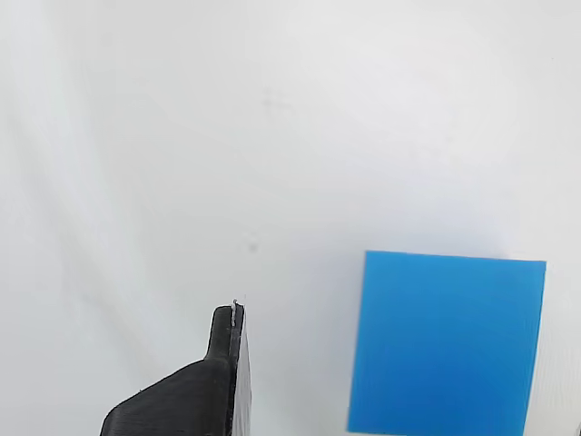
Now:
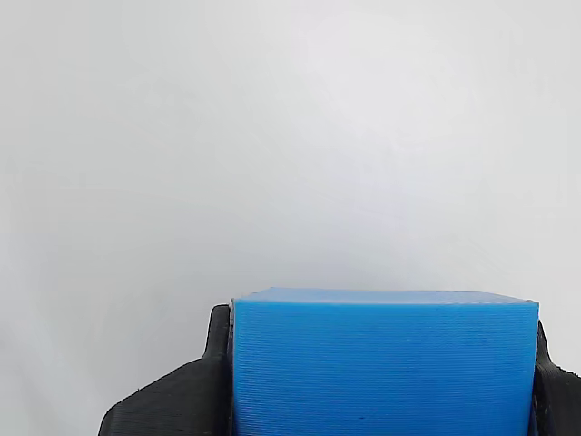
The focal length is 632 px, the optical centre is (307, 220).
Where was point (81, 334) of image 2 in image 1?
[217, 297]
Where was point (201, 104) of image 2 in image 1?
[301, 108]
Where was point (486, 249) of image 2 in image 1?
[528, 200]
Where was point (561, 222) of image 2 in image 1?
out of view
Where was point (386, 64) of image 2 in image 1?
[438, 67]
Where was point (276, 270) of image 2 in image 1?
[372, 229]
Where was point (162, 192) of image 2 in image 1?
[278, 177]
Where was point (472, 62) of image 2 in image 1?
[503, 59]
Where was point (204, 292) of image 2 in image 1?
[318, 251]
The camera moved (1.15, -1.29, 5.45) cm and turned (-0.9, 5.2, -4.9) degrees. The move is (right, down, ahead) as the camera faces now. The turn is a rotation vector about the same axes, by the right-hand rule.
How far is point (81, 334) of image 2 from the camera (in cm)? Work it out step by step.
Match in image 1: (217, 297)
Lens distortion: too large to triangulate
Estimated depth: about 17.6 cm
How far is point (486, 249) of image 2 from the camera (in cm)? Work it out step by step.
Match in image 1: (528, 200)
Lens distortion: too large to triangulate
Estimated depth: about 17.6 cm
